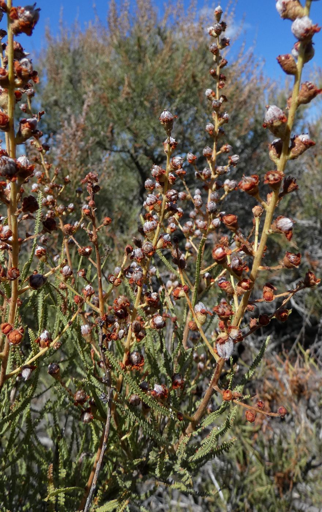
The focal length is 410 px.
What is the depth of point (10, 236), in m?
0.137
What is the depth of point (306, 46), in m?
0.121
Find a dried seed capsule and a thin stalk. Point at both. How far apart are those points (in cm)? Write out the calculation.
Dried seed capsule: pixel (275, 121), depth ≈ 12.0 cm
Thin stalk: pixel (146, 269), depth ≈ 16.7 cm
Difference in the image plane ≈ 6.0 cm
Depth difference = 16.7 - 12.0 = 4.7 cm
Straight-line distance = √(difference in the image plane² + depth difference²) = √(6.0² + 4.7²) = 7.6 cm
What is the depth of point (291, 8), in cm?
12.1
